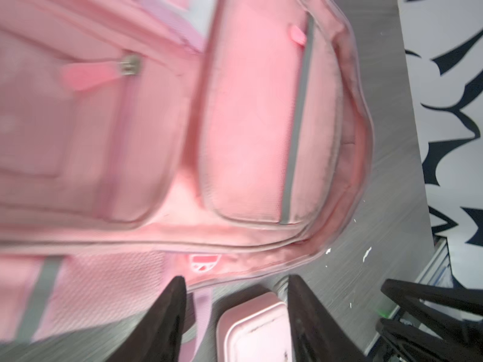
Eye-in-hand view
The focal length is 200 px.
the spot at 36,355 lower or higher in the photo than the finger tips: lower
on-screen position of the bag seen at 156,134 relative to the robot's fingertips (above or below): above
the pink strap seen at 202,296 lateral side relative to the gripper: left
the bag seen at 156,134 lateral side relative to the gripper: left
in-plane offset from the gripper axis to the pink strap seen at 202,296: 3 cm left, then 10 cm down
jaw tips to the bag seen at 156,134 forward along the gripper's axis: 7 cm
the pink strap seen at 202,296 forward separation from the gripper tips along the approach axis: 6 cm
